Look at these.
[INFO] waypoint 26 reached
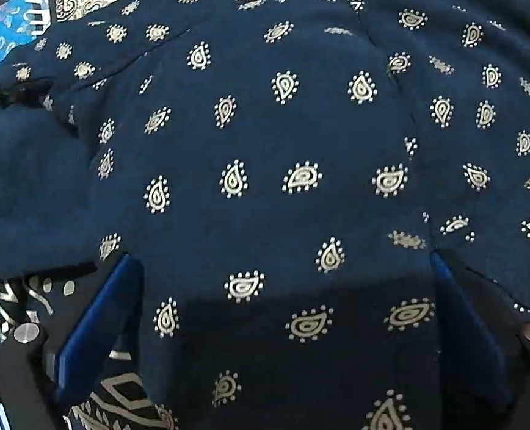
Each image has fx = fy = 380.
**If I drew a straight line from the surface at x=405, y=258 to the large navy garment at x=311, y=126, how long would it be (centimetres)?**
Roughly 5.1 cm in a straight line.

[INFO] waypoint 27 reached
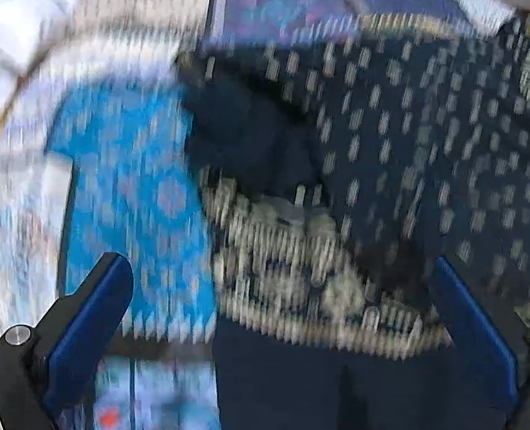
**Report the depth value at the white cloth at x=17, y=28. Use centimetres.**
The white cloth at x=17, y=28 sits about 41.6 cm away.

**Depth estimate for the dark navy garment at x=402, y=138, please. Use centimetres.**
I'd say 31.6 cm.

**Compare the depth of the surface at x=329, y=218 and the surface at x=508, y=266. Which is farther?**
The surface at x=329, y=218 is deeper.

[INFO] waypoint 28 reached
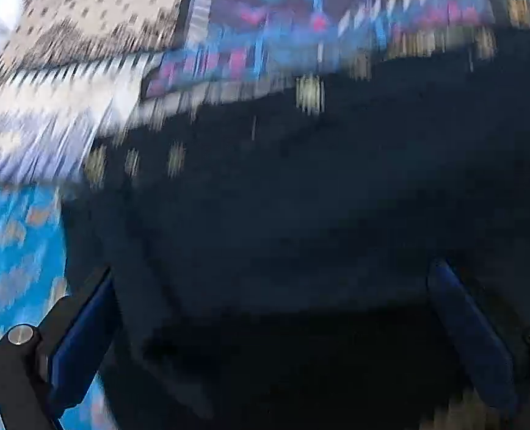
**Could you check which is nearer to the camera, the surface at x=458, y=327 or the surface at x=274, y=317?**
The surface at x=458, y=327 is closer to the camera.

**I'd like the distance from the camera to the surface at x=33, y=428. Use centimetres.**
Close to 4.7 cm.

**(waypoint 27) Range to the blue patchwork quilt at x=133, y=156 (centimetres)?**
About 35.0 cm.

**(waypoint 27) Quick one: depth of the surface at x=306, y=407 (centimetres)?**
24.2 cm from the camera.

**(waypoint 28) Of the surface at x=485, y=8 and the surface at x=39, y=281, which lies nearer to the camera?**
The surface at x=485, y=8 is nearer.

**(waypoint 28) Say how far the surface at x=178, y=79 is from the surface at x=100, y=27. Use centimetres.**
I'd say 11.7 cm.

